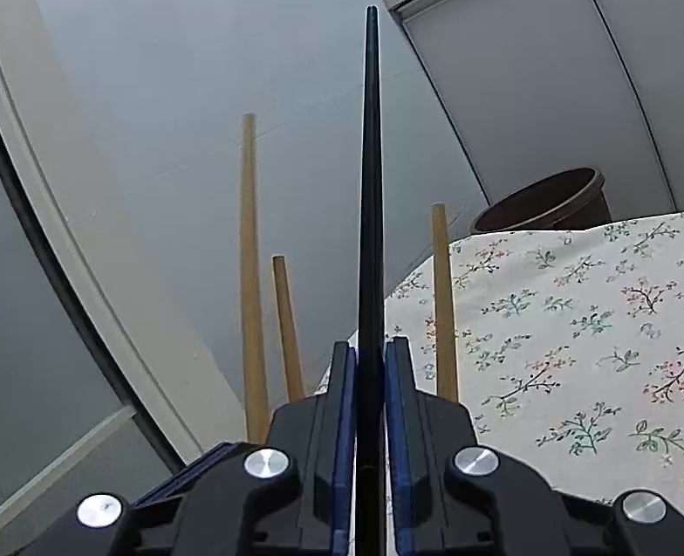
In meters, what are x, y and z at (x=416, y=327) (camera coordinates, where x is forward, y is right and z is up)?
(0.539, 0.075, -0.051)

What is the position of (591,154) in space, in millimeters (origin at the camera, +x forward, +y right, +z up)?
(972, 499, 241)

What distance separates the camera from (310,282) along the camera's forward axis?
73.1 cm

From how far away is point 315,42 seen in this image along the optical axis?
2.749 ft

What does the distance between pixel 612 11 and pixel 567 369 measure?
77.7 cm

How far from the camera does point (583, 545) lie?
0.212 ft

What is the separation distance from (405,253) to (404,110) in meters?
0.298

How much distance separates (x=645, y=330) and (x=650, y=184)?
72.0cm

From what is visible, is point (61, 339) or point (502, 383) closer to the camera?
point (61, 339)

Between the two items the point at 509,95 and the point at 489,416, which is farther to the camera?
the point at 509,95

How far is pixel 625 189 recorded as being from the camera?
0.966m

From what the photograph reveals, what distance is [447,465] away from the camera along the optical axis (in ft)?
0.261

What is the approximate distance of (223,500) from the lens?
0.237 ft

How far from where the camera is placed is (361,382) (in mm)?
115

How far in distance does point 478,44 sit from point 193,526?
1095mm

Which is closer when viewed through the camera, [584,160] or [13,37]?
[13,37]

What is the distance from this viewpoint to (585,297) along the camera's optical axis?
0.452 meters

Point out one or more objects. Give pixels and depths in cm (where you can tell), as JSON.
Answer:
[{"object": "floral cloth", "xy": [643, 328], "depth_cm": 36.5}, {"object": "black chopstick", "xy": [372, 216]}]
